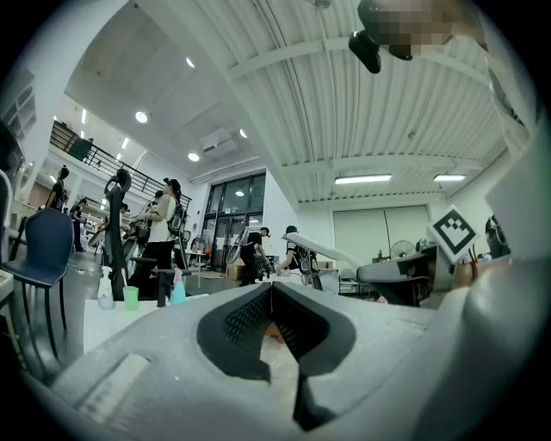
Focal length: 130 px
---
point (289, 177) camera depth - 2.89 metres
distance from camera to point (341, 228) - 3.74 metres
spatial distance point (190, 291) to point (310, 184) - 3.57 metres
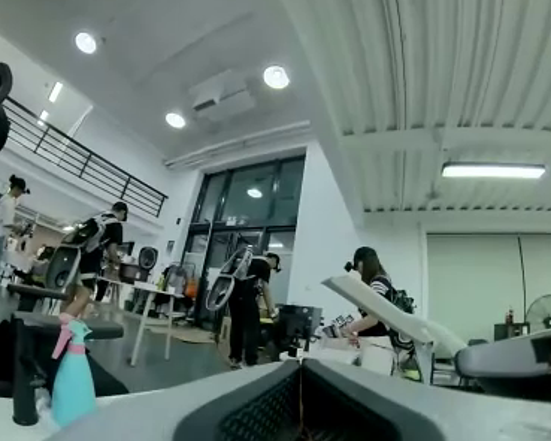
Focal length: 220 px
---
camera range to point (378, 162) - 2.59 metres
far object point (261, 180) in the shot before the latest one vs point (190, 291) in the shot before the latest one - Point (261, 180) in the shot before the latest one
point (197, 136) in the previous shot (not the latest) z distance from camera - 4.46 metres
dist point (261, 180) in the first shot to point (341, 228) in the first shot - 3.71 metres
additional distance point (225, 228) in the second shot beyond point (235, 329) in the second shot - 3.02 metres
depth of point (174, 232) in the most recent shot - 5.83 metres
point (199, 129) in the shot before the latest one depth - 4.19 metres
